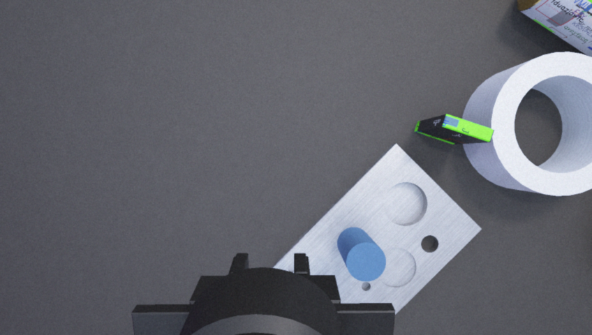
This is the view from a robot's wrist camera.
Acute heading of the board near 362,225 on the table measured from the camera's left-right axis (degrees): 45
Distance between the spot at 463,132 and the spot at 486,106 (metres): 0.044
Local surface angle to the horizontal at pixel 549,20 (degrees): 85
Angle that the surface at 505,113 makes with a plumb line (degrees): 90
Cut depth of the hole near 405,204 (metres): 0.009
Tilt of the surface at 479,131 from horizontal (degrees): 0
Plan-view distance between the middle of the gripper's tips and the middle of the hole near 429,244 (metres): 0.136
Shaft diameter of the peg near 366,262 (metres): 0.030
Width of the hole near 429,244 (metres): 0.016
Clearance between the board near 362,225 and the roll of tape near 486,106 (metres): 0.036
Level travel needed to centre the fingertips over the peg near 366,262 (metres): 0.069
